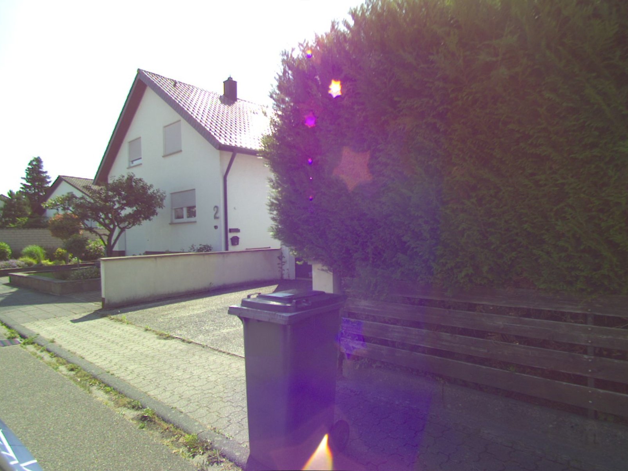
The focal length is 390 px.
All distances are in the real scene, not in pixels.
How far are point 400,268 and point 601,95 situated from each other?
70.8 inches

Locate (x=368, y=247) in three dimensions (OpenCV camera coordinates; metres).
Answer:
(0.51, 0.11, 3.62)

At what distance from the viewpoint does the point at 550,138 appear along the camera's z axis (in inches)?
103

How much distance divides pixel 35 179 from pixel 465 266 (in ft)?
171

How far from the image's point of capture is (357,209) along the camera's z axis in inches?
144

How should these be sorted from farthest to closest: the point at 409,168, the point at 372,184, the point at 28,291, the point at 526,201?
the point at 28,291 > the point at 372,184 > the point at 409,168 > the point at 526,201

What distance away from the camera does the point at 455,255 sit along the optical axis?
310 cm

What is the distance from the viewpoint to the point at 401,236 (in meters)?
3.38

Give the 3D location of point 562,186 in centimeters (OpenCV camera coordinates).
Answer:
(165, -32, 263)

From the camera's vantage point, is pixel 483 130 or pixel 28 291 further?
pixel 28 291

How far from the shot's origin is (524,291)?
2894 mm

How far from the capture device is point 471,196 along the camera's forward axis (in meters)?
2.96

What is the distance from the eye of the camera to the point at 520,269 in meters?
2.86

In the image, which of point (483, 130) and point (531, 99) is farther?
point (483, 130)

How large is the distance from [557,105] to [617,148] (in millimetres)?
428

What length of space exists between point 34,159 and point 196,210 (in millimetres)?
41297

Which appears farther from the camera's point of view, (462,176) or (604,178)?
(462,176)

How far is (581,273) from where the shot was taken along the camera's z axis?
8.53ft

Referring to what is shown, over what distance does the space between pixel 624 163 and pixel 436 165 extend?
117 cm

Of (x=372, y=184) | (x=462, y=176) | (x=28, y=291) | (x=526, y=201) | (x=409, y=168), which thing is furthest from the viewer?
(x=28, y=291)

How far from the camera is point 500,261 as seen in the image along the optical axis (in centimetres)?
283

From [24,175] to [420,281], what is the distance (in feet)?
175

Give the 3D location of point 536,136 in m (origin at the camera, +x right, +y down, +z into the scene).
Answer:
(1.51, -0.65, 2.68)
